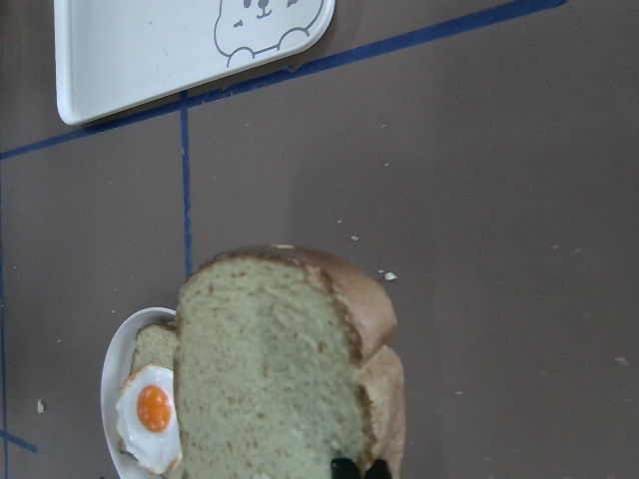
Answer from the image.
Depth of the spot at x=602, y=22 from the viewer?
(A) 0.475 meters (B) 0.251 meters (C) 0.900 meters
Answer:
B
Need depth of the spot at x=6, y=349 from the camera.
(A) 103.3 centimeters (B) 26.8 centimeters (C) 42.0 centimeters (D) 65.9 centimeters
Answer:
D
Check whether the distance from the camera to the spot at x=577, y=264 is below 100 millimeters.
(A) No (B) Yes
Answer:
A
